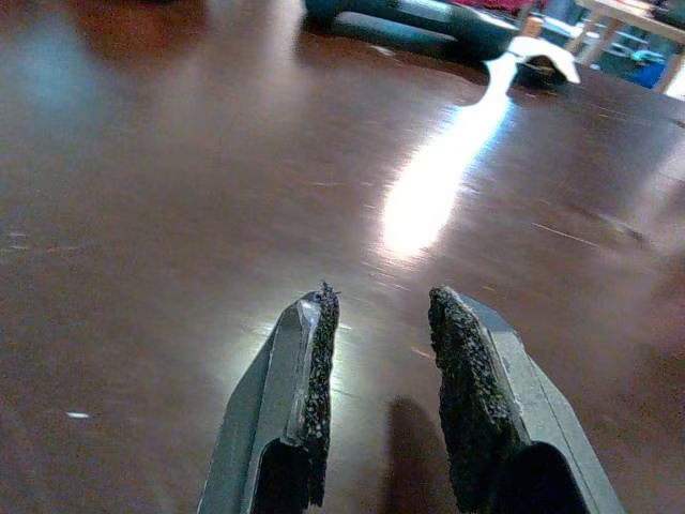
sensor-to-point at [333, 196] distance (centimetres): 18.1
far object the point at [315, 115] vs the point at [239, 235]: point at [315, 115]
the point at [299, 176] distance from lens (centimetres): 18.6
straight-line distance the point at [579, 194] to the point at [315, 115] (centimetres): 14.9
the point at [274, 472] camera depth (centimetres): 6.5
